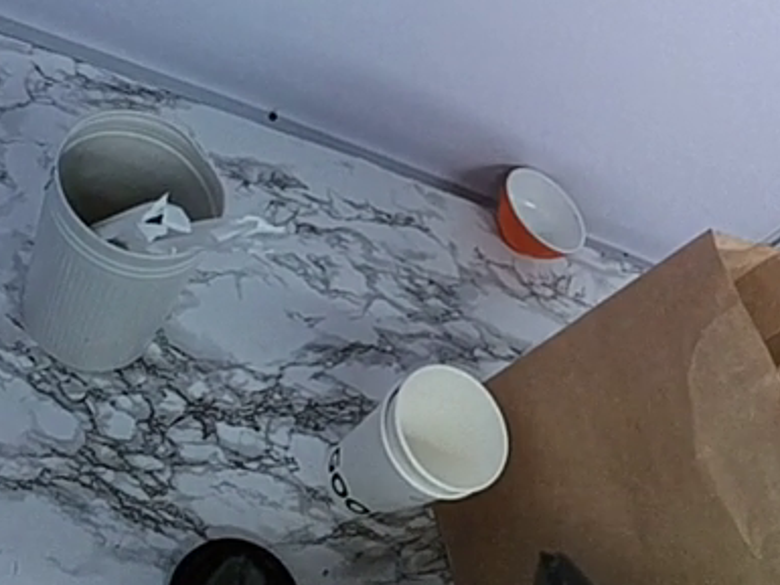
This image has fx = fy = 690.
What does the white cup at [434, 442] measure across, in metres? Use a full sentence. A gripper closing on the white cup at [434, 442] needs an opening of about 0.080 m.
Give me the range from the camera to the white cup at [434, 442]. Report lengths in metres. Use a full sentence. In this image, the depth of the white cup at [434, 442] is roughly 0.420 m.
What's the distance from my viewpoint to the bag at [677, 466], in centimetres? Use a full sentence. Relative to the camera, the bag at [677, 466] sits at a depth of 35.8 cm.
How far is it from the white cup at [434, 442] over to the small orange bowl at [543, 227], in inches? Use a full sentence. The distance from the white cup at [434, 442] to the small orange bowl at [543, 227] is 17.1 in.
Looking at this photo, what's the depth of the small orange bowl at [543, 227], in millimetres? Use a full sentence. The small orange bowl at [543, 227] lies at roughly 802 mm from the camera.
